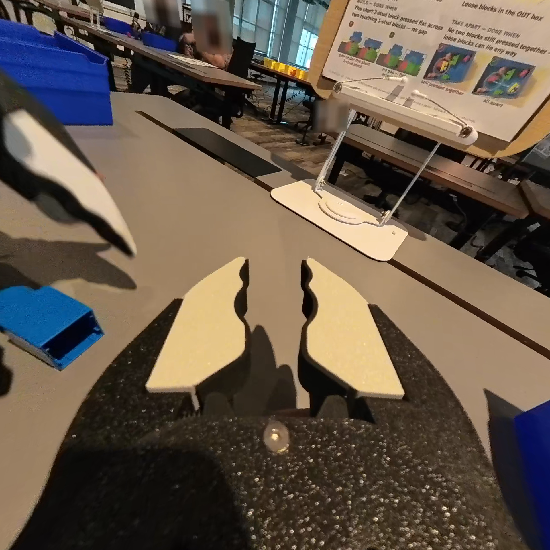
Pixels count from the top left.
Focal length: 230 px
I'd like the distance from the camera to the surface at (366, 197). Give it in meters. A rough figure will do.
2.39 meters
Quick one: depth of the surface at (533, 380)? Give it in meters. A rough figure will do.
0.24 meters
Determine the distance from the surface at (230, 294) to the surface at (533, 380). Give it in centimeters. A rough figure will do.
34 centimeters
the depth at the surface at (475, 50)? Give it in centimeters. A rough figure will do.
28 centimeters
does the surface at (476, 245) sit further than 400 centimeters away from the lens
nope
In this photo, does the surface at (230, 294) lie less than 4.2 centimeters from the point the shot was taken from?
nope
